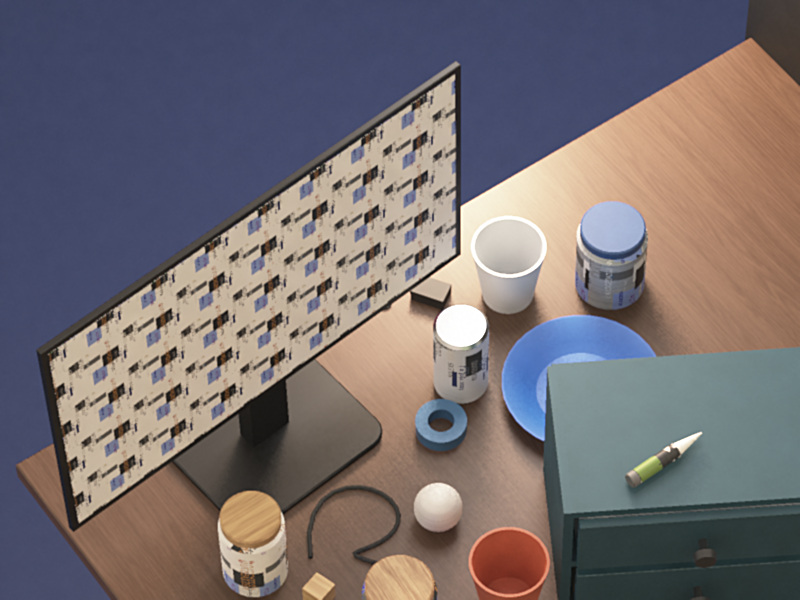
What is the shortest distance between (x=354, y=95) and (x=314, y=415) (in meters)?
1.467

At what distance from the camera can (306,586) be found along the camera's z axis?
3.881 meters

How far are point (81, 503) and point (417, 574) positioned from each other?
385mm

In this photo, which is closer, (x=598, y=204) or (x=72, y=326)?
(x=72, y=326)

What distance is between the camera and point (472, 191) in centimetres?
531.2

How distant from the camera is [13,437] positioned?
5.062 metres

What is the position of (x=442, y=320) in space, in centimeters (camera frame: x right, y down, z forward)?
(5.0, 2.4, 397.5)

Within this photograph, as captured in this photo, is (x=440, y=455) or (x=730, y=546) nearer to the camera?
(x=730, y=546)

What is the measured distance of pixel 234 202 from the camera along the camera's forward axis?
5.307 m

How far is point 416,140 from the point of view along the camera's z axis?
3.777 metres

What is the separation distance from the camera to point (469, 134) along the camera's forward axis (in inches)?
211.68

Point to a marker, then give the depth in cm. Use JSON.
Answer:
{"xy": [658, 461], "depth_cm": 372.1}

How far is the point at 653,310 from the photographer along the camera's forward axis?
4.127 metres

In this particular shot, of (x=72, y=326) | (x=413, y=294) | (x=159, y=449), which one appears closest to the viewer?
(x=72, y=326)

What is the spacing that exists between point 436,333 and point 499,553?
0.276 m

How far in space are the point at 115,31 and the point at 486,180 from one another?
67.6 centimetres

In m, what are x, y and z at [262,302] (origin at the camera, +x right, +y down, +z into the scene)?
(-0.154, 0.003, 3.775)

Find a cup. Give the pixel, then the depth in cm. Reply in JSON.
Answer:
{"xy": [509, 565], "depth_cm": 389.5}

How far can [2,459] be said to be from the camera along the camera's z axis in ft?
16.536
